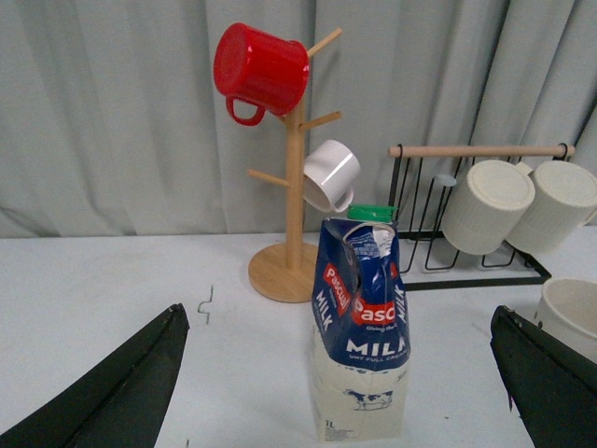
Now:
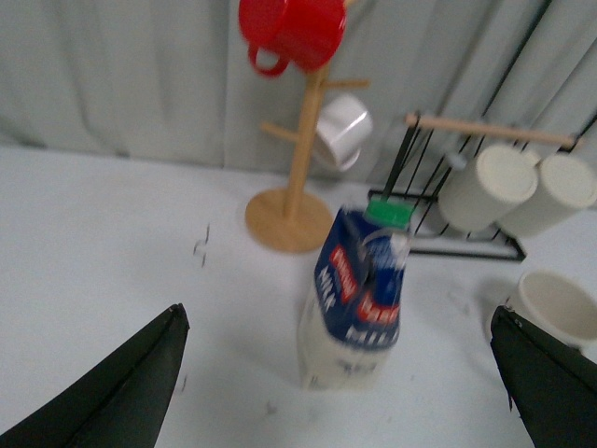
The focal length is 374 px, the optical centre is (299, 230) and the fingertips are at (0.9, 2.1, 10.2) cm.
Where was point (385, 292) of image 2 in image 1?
[373, 284]
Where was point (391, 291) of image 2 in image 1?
[379, 283]
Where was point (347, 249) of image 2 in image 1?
[337, 263]
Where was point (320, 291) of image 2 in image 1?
[318, 317]
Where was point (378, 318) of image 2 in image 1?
[373, 321]
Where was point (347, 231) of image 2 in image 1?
[332, 240]
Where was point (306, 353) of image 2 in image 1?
[317, 396]
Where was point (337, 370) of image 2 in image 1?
[349, 403]
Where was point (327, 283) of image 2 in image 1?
[324, 305]
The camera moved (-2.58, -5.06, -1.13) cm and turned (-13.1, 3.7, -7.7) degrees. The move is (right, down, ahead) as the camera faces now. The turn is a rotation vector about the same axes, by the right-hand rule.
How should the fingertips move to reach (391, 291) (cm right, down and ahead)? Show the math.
Match in image 1: (379, 283)
Lens distortion: small
With the camera's turn undone = (379, 283) rotated by (13.1, -3.7, 7.7) degrees = (351, 206)
Shift in y = 206 - 291 = -85 px
Pixels from centre = 206 - 230 = -24 px
Depth = (focal length · move down - pixels from centre · move ahead) / shift = (374 · (-5.06) - (-24) · (-1.13)) / (-85) = (-1892.44 - 27.12) / (-85) = -1919.56 / (-85) = 22.6 cm
Right of the camera = (x - centre x) · depth / focal length = (391 - 299) · 22.6 / 374 = 5.6 cm
Down from the camera = (y - centre y) · depth / focal length = (291 - 230) · 22.6 / 374 = 3.7 cm
From the fingertips = (right, down, depth) - fingertips = (5.6, 3.7, 22.6) - (0.9, 2.1, 10.2) = (4.7, 1.6, 12.4) cm
Between the fingers? no
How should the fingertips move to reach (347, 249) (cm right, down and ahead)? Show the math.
Match in image 1: (337, 263)
Lens distortion: small
With the camera's turn undone = (337, 263) rotated by (13.1, -3.7, 7.7) degrees = (314, 181)
Shift in y = 181 - 249 = -68 px
Pixels from centre = 181 - 230 = -49 px
Depth = (focal length · move down - pixels from centre · move ahead) / shift = (374 · (-5.06) - (-49) · (-1.13)) / (-68) = (-1892.44 - 55.37) / (-68) = -1947.81 / (-68) = 28.6 cm
Right of the camera = (x - centre x) · depth / focal length = (347 - 299) · 28.6 / 374 = 3.7 cm
Down from the camera = (y - centre y) · depth / focal length = (249 - 230) · 28.6 / 374 = 1.5 cm
From the fingertips = (right, down, depth) - fingertips = (3.7, 1.5, 28.6) - (0.9, 2.1, 10.2) = (2.8, -0.6, 18.4) cm
Between the fingers? no
